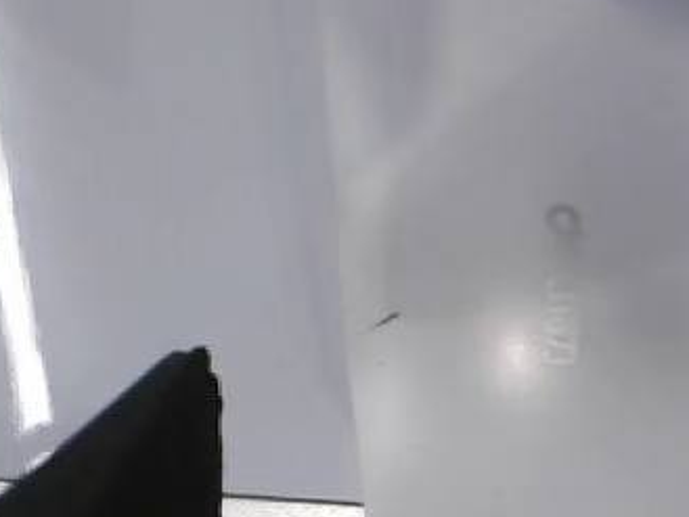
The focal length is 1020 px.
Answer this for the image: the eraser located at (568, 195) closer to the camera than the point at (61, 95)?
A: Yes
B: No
A

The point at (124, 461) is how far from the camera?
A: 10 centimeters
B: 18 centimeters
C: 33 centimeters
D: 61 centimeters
A

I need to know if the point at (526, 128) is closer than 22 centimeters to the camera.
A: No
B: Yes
B

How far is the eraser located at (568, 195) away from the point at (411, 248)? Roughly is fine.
2 centimeters.

